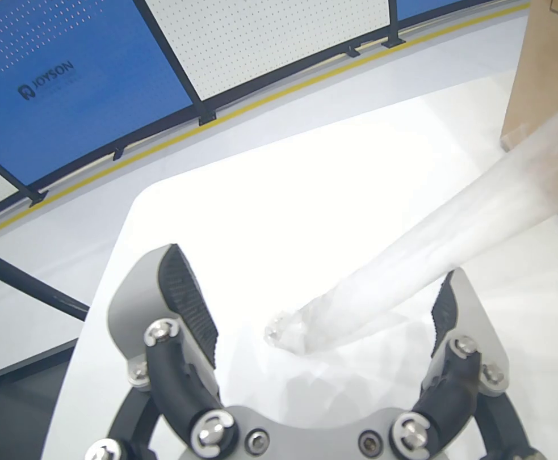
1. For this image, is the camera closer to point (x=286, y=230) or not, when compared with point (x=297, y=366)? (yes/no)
No
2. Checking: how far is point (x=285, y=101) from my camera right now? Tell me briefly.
About 73.7 in from the camera.
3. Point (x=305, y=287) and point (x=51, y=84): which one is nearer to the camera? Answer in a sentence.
Point (x=305, y=287) is closer.
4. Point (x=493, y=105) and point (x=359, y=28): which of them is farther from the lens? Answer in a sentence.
My answer is point (x=359, y=28).
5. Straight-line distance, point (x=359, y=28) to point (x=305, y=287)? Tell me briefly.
Straight line: 89.8 in.
